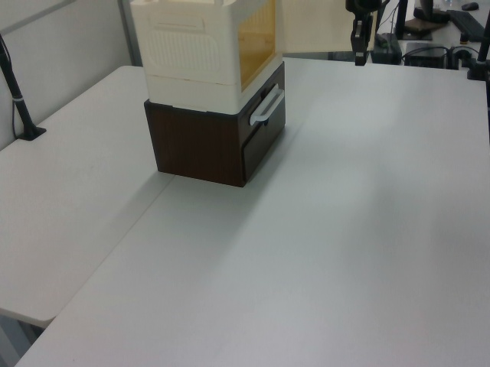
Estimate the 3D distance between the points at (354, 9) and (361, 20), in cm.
2.6
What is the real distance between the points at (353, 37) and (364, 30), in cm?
3.6
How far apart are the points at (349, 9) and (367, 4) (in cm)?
3.9
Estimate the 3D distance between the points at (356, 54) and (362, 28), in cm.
8.0
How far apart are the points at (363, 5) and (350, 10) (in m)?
0.03
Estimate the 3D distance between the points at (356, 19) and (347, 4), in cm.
3.7
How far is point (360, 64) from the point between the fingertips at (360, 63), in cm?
0.7
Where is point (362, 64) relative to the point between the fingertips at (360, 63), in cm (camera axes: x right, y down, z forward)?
0.3, 0.4, -0.8
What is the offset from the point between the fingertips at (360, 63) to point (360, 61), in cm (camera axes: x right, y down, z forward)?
-0.4, -0.1, -1.6
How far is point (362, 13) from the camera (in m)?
0.96
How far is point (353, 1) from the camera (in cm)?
95.8
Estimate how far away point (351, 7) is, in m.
0.97
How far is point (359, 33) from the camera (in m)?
0.97
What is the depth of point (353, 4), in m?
0.96
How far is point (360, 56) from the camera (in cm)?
104.5
